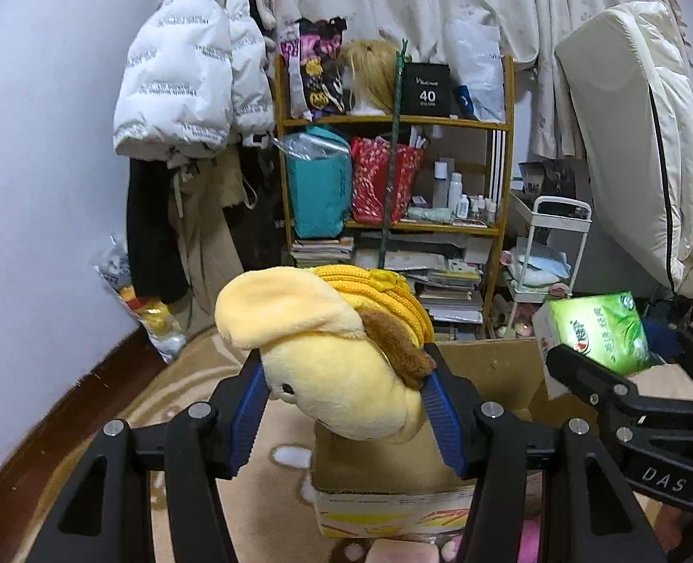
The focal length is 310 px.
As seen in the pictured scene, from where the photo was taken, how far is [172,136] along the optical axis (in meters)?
0.506

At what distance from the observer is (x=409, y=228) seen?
911 mm

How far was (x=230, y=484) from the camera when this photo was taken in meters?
0.242

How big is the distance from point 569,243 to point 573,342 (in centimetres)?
124.6

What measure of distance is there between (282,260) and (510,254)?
0.734 metres

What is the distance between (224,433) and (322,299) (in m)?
0.052

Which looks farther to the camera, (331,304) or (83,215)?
(83,215)

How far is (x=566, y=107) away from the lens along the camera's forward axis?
719mm

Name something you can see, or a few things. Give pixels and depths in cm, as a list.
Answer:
- yellow plush toy (330, 359): 9.7 cm

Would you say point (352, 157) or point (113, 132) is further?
point (352, 157)

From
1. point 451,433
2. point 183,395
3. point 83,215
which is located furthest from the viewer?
point 83,215

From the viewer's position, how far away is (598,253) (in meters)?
1.031

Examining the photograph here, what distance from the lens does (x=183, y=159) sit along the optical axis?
0.715 m

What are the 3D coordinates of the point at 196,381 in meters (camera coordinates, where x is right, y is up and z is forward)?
(-0.213, -0.144, 0.389)

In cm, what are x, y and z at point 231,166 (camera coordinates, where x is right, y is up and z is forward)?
(-36.2, 35.8, 87.5)

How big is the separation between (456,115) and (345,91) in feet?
1.134

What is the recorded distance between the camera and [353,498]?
0.150m

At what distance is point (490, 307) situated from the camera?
101.7 cm
